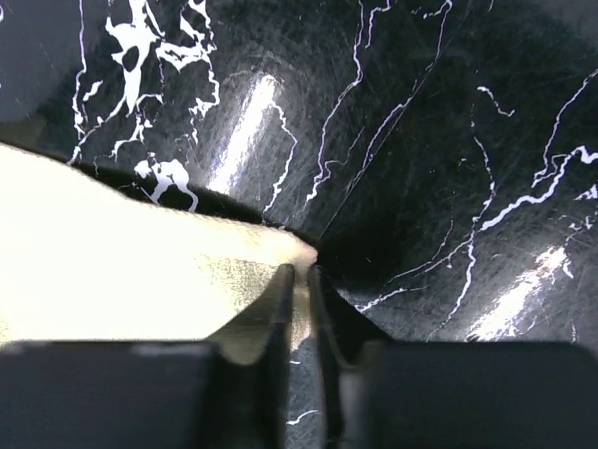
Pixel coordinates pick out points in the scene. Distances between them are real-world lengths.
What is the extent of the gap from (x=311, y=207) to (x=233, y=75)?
5.4 centimetres

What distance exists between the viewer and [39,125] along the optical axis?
16.7cm

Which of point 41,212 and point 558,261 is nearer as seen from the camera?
point 558,261

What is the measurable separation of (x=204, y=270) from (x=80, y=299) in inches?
2.74

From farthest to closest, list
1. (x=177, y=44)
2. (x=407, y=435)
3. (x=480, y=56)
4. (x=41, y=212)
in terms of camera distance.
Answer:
(x=41, y=212), (x=177, y=44), (x=480, y=56), (x=407, y=435)

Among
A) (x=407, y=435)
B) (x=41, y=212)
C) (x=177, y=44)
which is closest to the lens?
(x=407, y=435)

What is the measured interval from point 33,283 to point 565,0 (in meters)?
0.235

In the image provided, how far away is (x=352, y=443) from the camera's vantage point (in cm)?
6.0

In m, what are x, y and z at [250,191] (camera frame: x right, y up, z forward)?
(-0.018, 0.013, 0.149)

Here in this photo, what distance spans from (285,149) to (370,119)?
32 millimetres

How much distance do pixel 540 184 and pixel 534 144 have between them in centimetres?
1.3

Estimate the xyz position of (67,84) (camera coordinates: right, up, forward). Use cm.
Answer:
(-9.3, 5.6, 15.7)

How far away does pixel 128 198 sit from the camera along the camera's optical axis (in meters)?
0.163

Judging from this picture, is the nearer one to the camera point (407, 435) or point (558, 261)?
point (407, 435)

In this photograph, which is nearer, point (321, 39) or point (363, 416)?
point (363, 416)

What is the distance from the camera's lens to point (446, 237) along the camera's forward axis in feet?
0.440

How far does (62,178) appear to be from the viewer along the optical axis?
0.165 meters

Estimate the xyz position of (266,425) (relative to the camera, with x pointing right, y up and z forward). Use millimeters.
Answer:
(-6, -36, 69)

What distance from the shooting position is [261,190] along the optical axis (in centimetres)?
14.8

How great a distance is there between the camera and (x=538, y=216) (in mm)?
124

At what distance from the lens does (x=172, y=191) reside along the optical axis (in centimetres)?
15.9

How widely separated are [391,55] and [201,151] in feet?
0.250

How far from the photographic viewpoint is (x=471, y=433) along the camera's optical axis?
2.9 centimetres
